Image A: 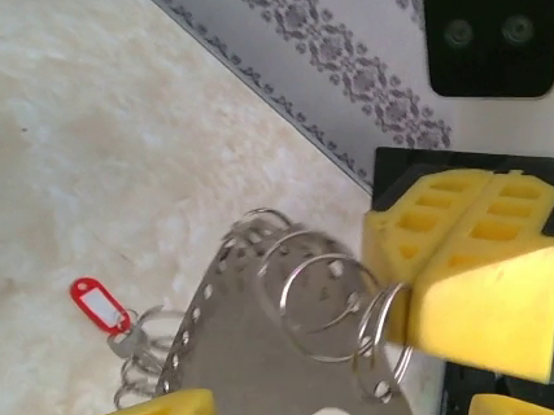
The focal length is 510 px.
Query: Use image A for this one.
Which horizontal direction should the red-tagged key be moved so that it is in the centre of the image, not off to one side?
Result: right
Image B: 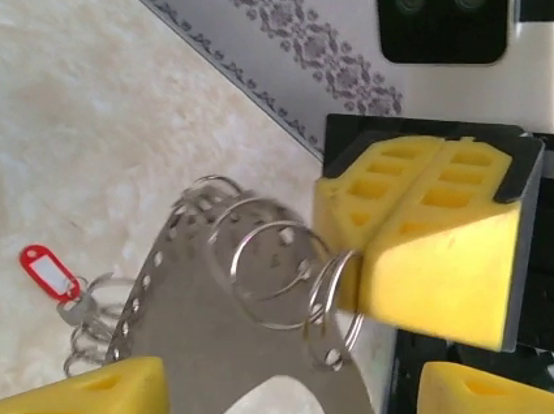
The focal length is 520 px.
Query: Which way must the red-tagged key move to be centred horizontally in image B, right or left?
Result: right
